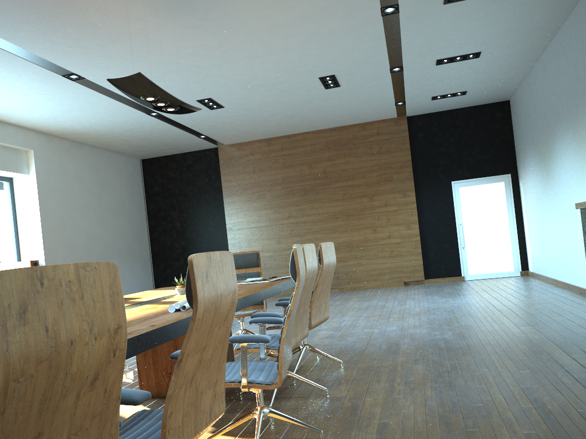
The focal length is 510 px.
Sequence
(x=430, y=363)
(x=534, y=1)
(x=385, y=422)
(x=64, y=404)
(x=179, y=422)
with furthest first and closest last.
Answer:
(x=534, y=1)
(x=430, y=363)
(x=385, y=422)
(x=179, y=422)
(x=64, y=404)

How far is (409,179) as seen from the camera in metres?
11.1

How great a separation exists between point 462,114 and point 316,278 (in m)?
4.79

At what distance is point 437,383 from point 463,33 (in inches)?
199

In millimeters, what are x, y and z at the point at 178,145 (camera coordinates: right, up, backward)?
(-2610, 2230, -11588)

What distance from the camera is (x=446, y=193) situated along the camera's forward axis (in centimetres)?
1100

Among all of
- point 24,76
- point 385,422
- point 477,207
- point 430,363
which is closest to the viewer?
point 385,422

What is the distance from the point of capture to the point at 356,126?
446 inches

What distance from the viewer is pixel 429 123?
1106cm

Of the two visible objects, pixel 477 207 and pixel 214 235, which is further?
pixel 214 235

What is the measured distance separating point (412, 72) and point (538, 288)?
4.11 m

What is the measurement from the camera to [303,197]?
1164 cm

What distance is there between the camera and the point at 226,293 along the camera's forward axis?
2.05 m

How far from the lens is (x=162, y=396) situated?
4160 mm

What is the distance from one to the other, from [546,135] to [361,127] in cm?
411

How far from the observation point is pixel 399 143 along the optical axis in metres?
11.1

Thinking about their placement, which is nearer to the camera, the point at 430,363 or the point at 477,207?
the point at 430,363

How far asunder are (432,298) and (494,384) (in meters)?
5.08

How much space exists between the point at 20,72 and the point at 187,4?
108 inches

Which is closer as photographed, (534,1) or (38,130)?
(534,1)

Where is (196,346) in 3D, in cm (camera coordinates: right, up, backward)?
(-36, -38, -186)

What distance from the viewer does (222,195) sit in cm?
1221

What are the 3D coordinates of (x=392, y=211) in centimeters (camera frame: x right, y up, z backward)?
(219, 69, -1118)
